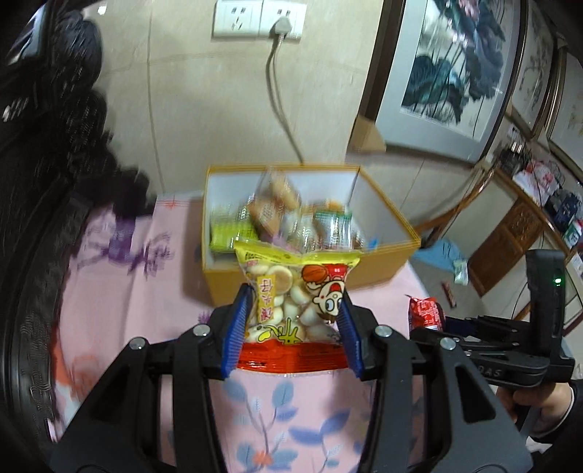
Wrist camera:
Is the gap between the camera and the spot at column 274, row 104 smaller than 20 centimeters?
No
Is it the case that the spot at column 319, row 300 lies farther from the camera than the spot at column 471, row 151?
No
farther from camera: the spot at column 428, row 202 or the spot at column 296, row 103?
The spot at column 428, row 202
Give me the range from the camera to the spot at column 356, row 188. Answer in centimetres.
49 centimeters
